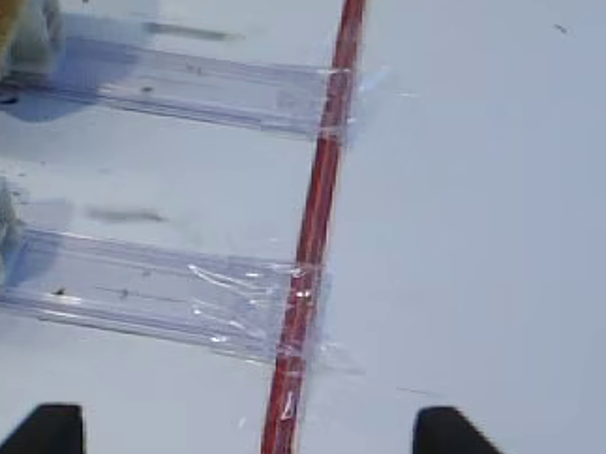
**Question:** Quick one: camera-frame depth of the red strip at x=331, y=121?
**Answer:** The camera is 15.7 in from the red strip at x=331, y=121.

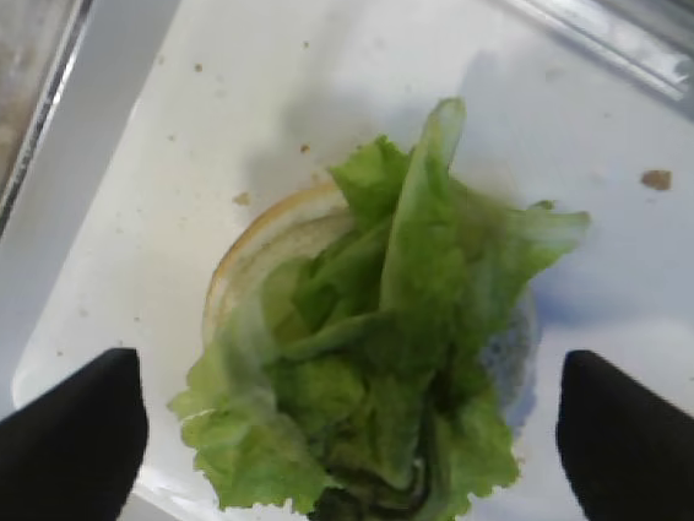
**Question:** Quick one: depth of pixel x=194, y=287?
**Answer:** The camera is 7.2 in from pixel x=194, y=287.

